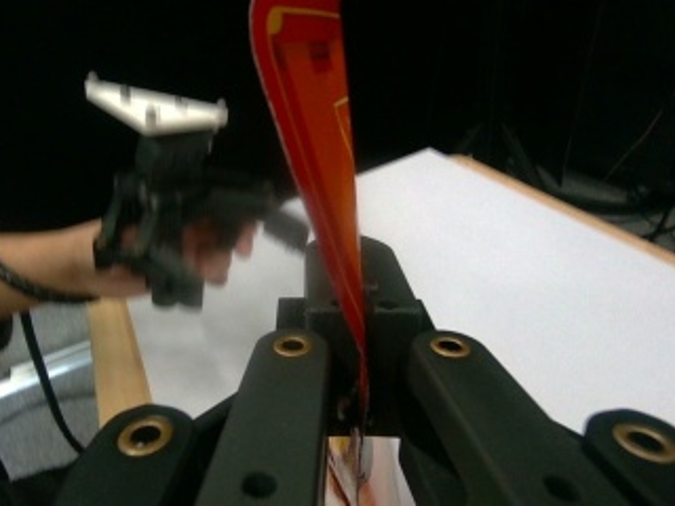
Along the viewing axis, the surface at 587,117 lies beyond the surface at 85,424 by 0.31 m.
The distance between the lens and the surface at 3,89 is 0.96 m.
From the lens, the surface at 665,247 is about 1.46 m away.
